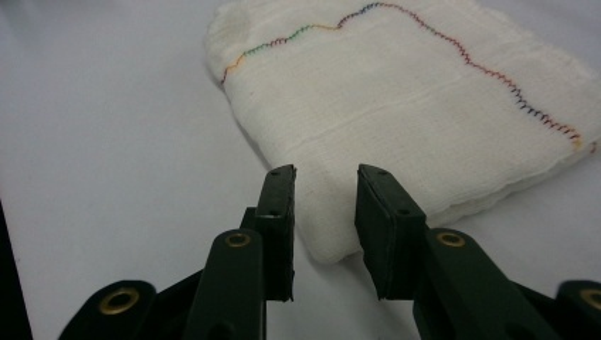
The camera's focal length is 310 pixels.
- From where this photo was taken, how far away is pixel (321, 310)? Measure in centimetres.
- approximately 11 centimeters
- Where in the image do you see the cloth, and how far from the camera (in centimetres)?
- (396, 91), 14 centimeters
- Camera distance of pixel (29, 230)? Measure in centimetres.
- approximately 14 centimeters
